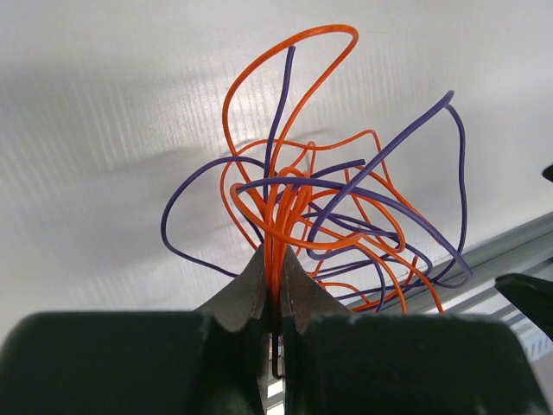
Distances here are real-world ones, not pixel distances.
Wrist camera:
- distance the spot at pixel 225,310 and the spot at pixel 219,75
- Around 13.7 cm.
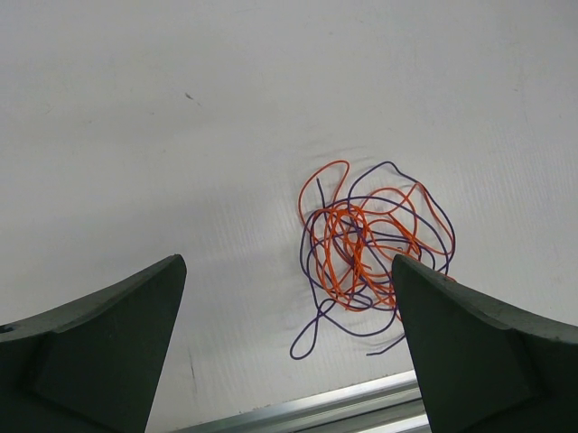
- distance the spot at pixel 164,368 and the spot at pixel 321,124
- Around 24.5 cm.
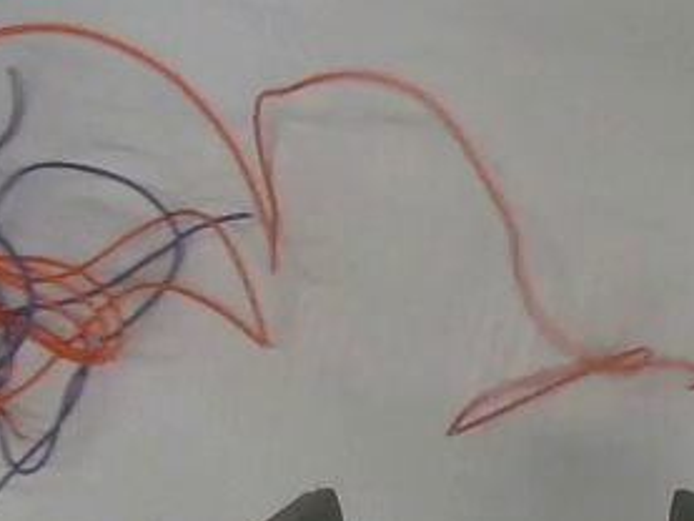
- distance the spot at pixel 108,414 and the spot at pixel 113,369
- Around 1.5 cm.
